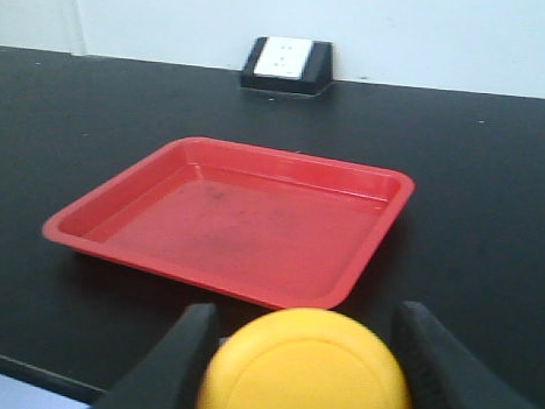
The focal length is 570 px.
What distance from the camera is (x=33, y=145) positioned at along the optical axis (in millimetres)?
876

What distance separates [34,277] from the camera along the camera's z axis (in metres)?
0.589

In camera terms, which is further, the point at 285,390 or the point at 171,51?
the point at 171,51

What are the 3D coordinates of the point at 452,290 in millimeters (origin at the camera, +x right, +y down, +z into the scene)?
(166, 80, 526)

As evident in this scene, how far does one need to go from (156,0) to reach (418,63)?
20.99 inches

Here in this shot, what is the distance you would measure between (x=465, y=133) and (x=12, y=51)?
3.411 ft

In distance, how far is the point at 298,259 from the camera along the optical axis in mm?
579

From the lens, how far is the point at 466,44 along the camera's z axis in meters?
0.939

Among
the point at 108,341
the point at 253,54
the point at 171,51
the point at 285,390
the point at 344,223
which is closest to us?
the point at 285,390

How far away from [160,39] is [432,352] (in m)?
1.189

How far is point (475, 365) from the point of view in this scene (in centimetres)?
8.9

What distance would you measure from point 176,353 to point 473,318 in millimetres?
448

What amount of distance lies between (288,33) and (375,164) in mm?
422

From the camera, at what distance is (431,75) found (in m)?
0.988

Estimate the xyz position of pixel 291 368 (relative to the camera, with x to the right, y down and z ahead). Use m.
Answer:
(0.003, 0.029, 0.100)

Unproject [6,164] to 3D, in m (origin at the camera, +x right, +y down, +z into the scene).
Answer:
(-0.366, -0.055, 0.821)

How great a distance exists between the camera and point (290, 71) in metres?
1.010

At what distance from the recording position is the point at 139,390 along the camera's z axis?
84 mm

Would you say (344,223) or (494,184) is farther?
(494,184)

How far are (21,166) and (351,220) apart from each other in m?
0.471

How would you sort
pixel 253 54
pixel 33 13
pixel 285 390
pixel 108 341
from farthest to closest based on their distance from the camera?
1. pixel 33 13
2. pixel 253 54
3. pixel 108 341
4. pixel 285 390

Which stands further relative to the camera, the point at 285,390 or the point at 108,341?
the point at 108,341

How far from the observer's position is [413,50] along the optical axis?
0.981 meters
